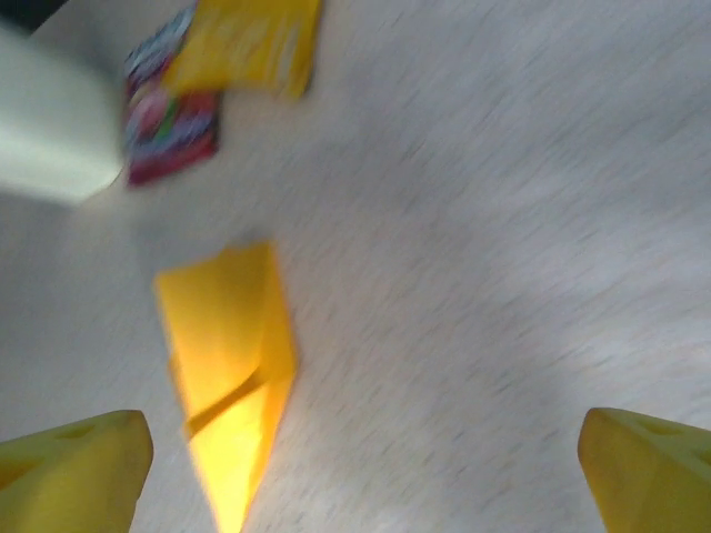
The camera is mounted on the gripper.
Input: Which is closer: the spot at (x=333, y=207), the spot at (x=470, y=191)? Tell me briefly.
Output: Should be the spot at (x=470, y=191).
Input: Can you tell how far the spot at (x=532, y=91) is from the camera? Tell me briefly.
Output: About 23.2 centimetres.
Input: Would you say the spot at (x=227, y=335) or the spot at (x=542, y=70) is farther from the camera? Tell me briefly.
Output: Looks like the spot at (x=227, y=335).
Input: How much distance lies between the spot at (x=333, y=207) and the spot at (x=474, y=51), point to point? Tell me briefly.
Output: It comes to 12.8 centimetres.
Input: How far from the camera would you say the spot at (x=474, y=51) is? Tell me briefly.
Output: It's roughly 25.4 centimetres from the lens.
